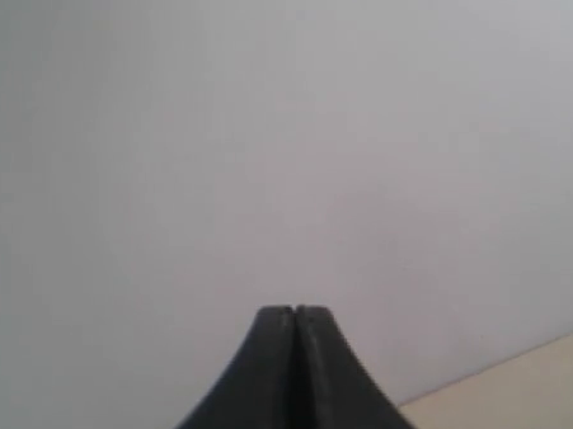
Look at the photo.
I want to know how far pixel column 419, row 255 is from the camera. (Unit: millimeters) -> 759 millimeters.
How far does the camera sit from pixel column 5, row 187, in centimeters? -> 59.6 centimeters.
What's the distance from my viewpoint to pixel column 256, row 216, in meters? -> 0.684 meters.
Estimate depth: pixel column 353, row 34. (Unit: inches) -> 27.7 inches.
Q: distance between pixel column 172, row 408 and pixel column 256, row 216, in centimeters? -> 22.2 centimeters.
